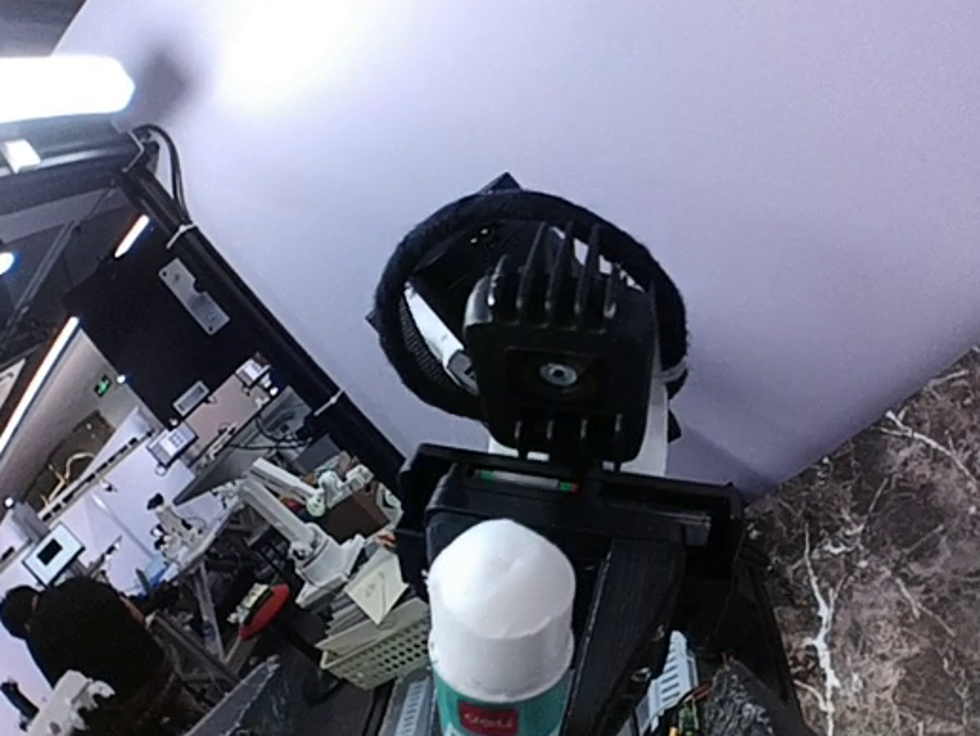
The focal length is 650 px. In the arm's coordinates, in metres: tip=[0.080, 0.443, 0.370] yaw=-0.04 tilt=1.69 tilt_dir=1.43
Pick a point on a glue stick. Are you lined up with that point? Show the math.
Glue stick: at (500, 585)
Spot straight below the gripper: (499, 699)
Error right in the picture ≈ 0.014 m
Error up in the picture ≈ 0.000 m
Picture right, in the arm's axes = (cos(yaw), sin(yaw)) = (cos(-0.04), sin(-0.04)) = (0.999, -0.040)
Picture up, in the arm's axes = (-sin(yaw), cos(yaw)) = (0.040, 0.999)
Move = error right · picture right + error up · picture up = 0.014 · (0.999, -0.040) + 0.000 · (0.040, 0.999) = (0.014, -0.001) m
New position = tip + move = (0.080, 0.443) + (0.014, -0.001) = (0.094, 0.442) m
Distance to move = √(0.014² + (-0.001)²) = 0.014 m
Lined up (within 0.02 m)? 0.014 < 0.02, so yes
